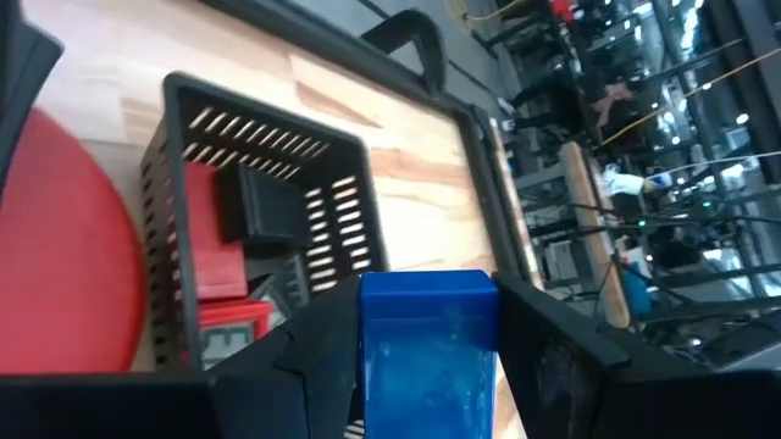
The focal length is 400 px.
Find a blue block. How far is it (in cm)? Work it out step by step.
Position in the image: (430, 310)
Edge pixels: (363, 354), (494, 354)
Size in pixels = 494 - 363 = 131 px
Real size ≈ 3.1 cm
Depth = focal length · real size / size in pixels = 400 · 3.1 / 131 = 9.5 cm
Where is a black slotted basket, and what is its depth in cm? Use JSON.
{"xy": [221, 129], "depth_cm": 17.2}
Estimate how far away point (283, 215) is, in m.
0.20
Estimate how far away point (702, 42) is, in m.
2.96
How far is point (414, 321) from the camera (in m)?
0.09
